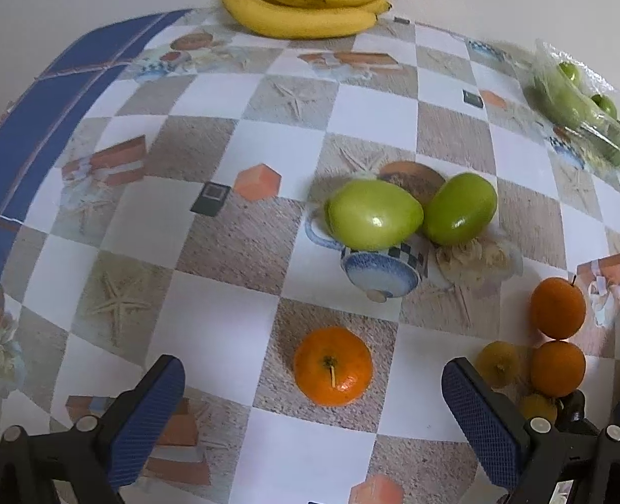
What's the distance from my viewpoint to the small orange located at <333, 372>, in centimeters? 12.1 centimeters
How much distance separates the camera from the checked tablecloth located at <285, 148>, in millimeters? 203 millimeters
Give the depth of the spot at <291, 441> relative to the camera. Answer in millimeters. 134 millimeters
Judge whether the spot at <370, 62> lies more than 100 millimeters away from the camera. yes
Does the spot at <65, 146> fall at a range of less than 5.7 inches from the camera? no
